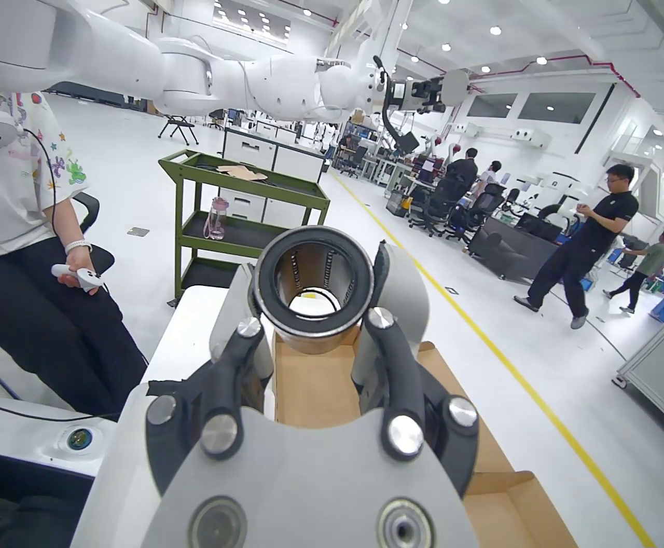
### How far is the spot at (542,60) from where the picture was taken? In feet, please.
12.6

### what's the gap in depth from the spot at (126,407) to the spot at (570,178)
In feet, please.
8.2

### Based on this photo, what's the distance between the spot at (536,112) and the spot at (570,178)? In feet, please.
9.2

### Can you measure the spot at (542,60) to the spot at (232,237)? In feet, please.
20.1

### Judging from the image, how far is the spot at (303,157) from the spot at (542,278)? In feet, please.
8.6

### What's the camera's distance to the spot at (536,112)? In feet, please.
14.7

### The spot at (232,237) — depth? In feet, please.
4.2

